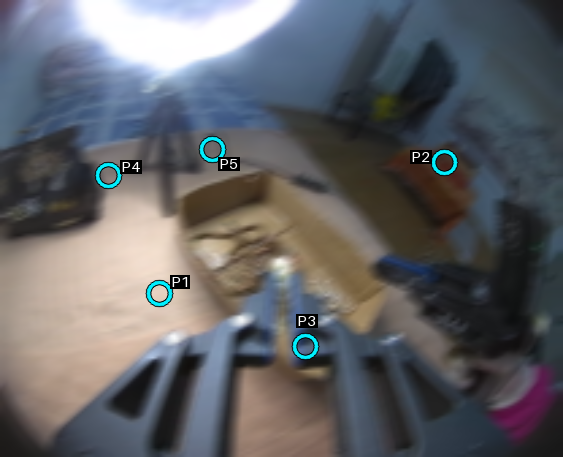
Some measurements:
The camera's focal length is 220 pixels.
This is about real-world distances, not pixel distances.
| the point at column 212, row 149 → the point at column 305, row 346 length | 44.0 cm |
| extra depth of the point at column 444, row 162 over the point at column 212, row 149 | 93.4 cm |
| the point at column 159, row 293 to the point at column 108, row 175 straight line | 24.8 cm |
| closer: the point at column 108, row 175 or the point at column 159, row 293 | the point at column 159, row 293 |
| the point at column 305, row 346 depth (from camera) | 6.7 cm |
